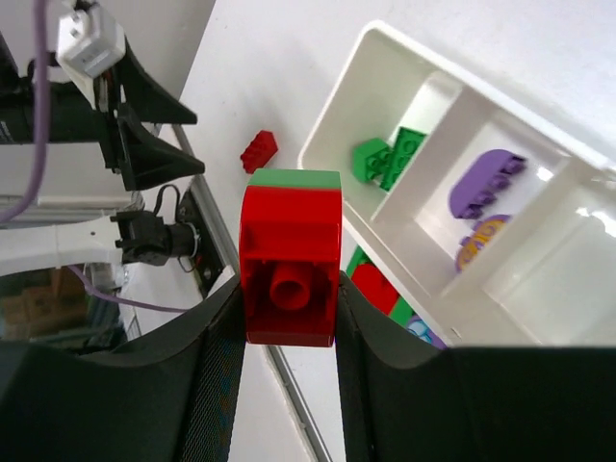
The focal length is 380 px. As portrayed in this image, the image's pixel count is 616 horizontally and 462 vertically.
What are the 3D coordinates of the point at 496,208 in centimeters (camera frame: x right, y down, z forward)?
(15.4, -2.3, 30.7)

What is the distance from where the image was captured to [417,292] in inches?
10.92

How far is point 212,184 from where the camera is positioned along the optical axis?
2.231 ft

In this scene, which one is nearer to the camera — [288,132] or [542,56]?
[542,56]

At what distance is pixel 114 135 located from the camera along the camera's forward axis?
0.365 metres

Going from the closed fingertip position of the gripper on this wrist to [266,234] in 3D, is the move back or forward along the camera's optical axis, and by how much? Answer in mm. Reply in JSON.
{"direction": "back", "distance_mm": 28}

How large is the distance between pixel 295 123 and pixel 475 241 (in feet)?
0.989

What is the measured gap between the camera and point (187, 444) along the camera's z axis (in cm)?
7.4

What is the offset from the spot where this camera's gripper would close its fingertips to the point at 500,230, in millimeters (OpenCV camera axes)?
(135, -21, 101)

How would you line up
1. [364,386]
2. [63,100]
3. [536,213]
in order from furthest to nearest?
[63,100]
[536,213]
[364,386]

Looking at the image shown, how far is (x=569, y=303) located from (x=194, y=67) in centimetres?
71.0

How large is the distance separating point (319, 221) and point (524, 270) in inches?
9.72

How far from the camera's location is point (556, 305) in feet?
0.923

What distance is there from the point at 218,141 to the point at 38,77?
343 mm

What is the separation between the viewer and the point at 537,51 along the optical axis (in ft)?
0.947

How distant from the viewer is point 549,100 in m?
0.284

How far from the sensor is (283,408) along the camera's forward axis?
21.05 inches

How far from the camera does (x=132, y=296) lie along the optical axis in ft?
3.370

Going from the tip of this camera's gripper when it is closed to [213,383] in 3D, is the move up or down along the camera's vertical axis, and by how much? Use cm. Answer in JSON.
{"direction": "down", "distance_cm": 1.8}

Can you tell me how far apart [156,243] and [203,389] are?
22.70 inches

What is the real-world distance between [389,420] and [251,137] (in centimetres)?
56.2

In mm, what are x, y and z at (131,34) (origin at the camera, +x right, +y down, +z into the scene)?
(-325, -372, 684)

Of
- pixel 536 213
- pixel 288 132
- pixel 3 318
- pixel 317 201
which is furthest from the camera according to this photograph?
pixel 3 318

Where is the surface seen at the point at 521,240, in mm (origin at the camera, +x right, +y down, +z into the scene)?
(164, 3, 288)

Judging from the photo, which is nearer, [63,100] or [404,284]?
[404,284]

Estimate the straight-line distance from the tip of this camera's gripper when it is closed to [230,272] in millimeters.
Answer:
494

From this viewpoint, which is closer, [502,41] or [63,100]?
[502,41]
